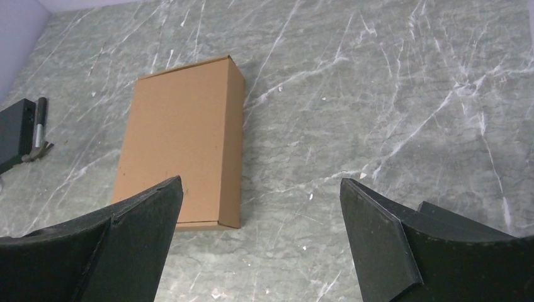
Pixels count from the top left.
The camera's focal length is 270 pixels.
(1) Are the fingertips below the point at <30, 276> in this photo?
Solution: no
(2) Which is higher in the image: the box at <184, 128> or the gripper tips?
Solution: the box at <184, 128>
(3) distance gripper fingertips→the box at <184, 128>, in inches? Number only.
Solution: 11.5
